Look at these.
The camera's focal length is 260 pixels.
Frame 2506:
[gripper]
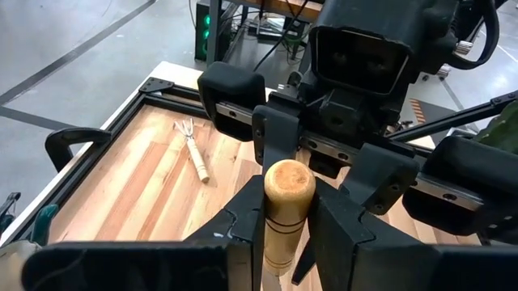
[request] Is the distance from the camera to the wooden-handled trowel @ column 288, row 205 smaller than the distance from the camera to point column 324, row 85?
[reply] yes
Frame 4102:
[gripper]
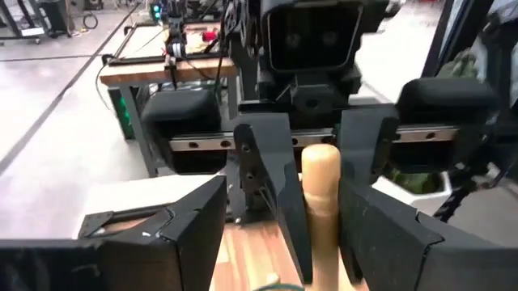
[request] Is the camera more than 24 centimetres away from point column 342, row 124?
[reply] no
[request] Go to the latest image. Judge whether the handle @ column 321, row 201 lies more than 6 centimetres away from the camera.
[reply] yes
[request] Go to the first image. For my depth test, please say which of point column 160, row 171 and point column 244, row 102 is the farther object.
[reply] point column 160, row 171
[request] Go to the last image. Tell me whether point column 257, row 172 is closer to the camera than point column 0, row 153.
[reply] yes
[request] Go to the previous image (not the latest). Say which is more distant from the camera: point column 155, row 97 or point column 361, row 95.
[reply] point column 155, row 97
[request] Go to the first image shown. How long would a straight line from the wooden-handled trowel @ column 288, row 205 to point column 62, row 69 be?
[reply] 242.5 centimetres
